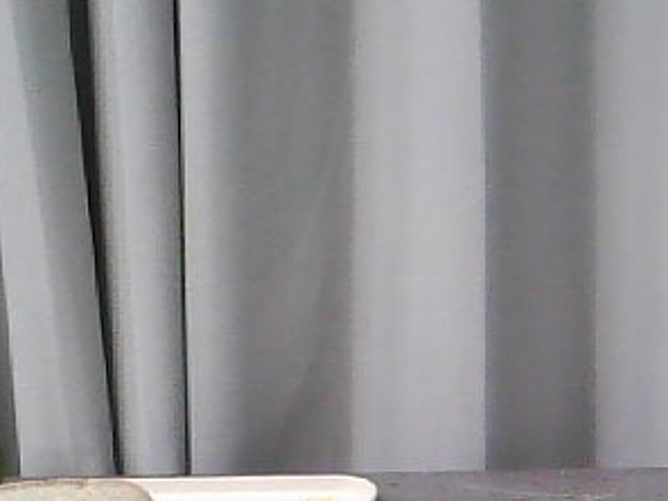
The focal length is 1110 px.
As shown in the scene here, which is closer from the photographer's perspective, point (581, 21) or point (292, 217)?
point (581, 21)

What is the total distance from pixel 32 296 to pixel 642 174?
0.443 m

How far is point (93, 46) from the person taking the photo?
0.817 m

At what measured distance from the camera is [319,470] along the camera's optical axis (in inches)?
33.95

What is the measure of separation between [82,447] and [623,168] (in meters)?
0.444

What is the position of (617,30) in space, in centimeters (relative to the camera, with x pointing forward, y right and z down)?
(74.6, 19.1, -14.8)

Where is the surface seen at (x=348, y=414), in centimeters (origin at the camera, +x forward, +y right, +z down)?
(85.5, 1.1, 12.6)

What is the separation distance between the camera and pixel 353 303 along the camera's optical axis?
839 millimetres

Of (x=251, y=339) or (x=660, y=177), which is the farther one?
(x=251, y=339)

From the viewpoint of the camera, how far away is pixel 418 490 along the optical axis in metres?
0.748

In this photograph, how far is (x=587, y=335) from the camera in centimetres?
79.0

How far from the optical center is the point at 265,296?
2.703 ft

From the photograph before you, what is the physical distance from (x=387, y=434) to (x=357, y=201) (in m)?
0.177

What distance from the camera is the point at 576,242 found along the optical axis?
0.779 meters

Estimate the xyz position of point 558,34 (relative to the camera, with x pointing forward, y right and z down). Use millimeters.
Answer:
(759, 153, -147)

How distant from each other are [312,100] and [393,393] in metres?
0.224

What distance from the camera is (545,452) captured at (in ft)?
2.623

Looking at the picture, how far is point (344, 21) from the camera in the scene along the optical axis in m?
0.804

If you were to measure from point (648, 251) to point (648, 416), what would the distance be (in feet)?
0.392

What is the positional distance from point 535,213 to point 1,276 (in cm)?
41.5
